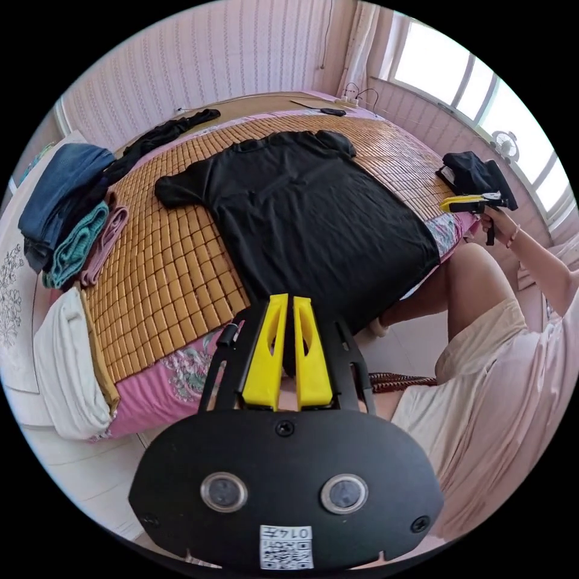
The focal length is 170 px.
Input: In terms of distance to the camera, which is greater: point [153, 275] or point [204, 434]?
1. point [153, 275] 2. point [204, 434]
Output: 1
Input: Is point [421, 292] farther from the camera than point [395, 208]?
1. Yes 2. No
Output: 1
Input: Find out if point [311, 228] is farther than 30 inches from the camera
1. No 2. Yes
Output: 1
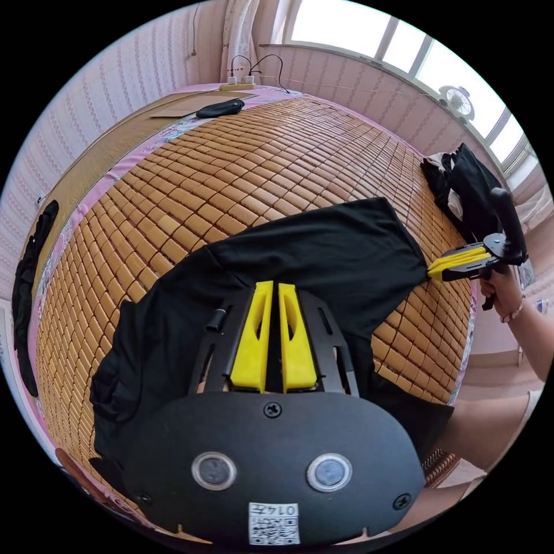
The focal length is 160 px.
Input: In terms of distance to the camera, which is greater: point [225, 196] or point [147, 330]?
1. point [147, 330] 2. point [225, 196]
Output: 2
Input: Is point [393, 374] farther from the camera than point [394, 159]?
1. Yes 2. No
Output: 2
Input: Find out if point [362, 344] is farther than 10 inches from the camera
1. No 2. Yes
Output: 1
